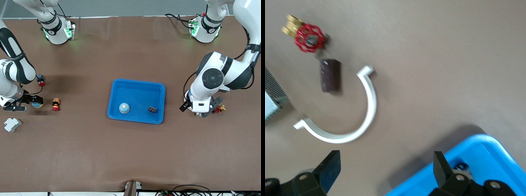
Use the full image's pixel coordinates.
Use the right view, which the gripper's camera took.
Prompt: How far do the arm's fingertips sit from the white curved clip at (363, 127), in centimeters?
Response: 14.4 cm

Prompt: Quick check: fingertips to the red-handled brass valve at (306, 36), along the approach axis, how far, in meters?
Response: 0.115 m

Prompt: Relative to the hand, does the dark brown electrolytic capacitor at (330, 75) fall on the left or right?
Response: left

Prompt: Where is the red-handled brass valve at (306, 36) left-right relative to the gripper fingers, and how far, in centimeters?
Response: left: 14.3 cm

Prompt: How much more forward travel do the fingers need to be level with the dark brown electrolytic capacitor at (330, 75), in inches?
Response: 5.4 in

